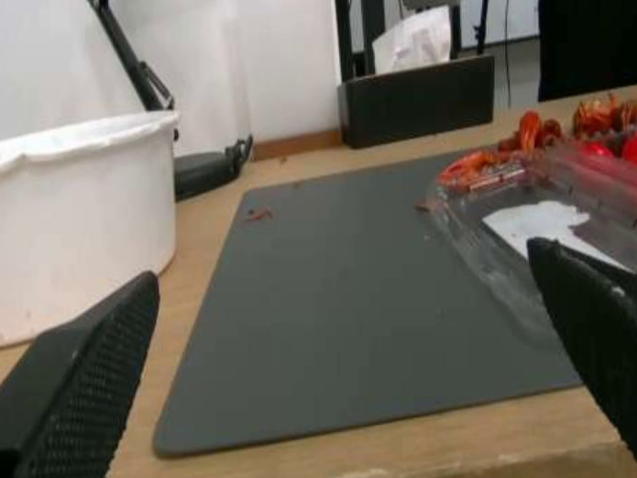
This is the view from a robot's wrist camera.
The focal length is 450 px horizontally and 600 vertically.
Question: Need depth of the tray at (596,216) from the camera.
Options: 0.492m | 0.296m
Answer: 0.296m

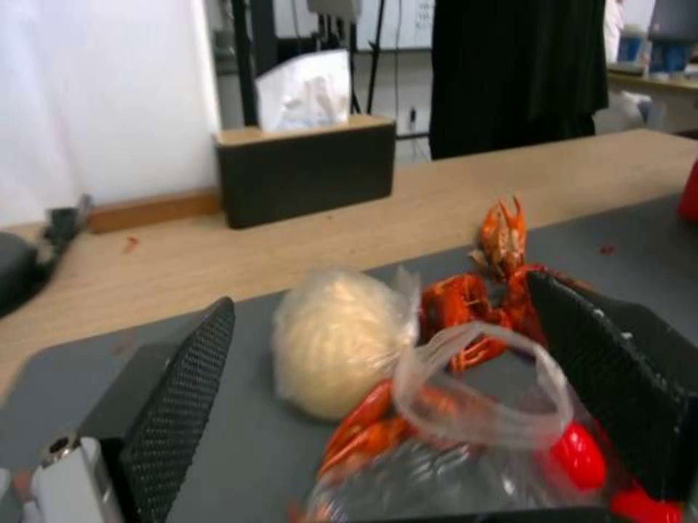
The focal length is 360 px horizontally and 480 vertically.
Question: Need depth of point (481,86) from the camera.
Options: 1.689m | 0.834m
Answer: 0.834m

